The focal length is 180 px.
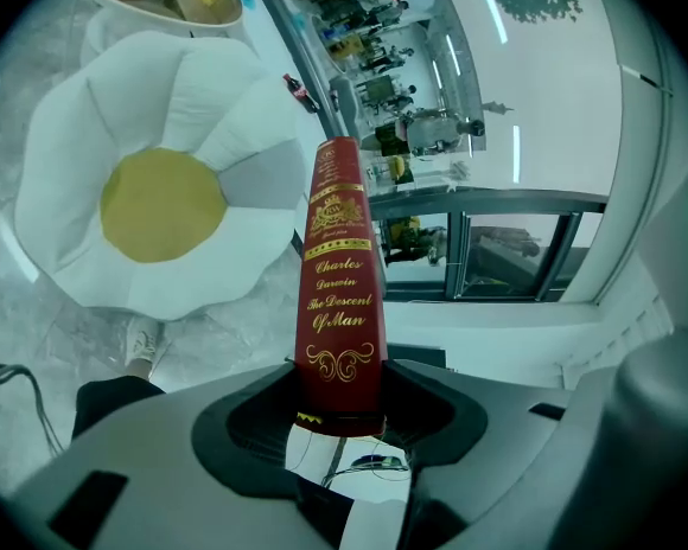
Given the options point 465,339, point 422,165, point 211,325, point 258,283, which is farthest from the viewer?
point 422,165

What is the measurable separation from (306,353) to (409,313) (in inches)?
59.10

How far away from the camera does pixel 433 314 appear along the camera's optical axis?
1.36m

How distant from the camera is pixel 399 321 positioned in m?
1.44

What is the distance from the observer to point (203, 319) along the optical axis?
61.7 cm

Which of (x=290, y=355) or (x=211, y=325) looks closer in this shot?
(x=211, y=325)

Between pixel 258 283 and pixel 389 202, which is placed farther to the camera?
pixel 389 202

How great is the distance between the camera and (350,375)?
96 millimetres

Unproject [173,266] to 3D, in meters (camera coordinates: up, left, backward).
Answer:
(0.024, 0.469, -0.383)

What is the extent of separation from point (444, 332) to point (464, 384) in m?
1.49

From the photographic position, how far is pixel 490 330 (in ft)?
3.57

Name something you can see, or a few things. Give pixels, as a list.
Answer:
- seat (86, 153)

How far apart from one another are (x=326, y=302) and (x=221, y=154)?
0.64m

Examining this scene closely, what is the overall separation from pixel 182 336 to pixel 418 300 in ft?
5.22

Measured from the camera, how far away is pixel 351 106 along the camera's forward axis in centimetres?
97.3

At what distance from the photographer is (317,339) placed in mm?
102

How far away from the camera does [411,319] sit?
1418mm

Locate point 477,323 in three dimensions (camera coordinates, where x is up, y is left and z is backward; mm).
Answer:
(-362, -1003, -1163)
